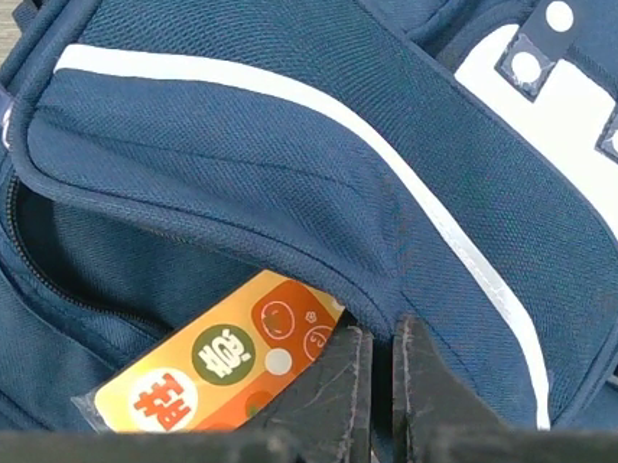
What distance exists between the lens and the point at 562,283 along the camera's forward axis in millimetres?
200

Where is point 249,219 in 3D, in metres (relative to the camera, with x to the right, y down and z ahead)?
(-0.012, -0.002, 0.136)

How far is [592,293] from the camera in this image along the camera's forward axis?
0.202 meters

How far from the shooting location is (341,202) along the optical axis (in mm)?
158

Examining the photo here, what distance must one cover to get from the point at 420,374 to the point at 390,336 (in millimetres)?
23

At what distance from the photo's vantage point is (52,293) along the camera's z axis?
0.209 meters

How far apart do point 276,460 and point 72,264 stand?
0.191 meters

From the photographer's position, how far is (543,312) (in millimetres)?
198

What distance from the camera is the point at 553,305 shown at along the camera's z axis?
0.199m

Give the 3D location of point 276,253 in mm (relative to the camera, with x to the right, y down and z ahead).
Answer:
(-6, 5, 133)

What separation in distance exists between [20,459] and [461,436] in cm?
2.4

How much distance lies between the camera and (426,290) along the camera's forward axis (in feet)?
0.571

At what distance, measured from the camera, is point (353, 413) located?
86 millimetres

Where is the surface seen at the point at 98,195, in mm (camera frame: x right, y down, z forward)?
(-44, -8, 142)

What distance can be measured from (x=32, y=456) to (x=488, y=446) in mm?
25

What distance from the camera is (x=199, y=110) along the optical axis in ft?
0.534

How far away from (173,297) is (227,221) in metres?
0.090
